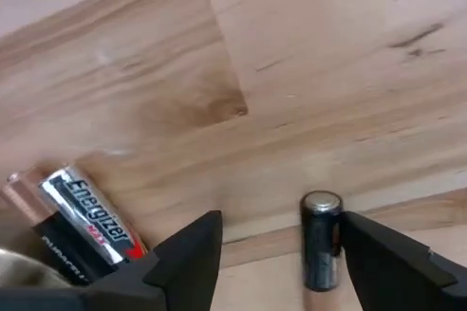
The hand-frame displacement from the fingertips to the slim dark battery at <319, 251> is 1.3 cm right, 1.1 cm down and 0.1 cm forward.
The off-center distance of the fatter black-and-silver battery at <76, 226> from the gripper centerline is 7.8 cm left.
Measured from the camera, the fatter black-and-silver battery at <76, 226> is 11.3 cm away.
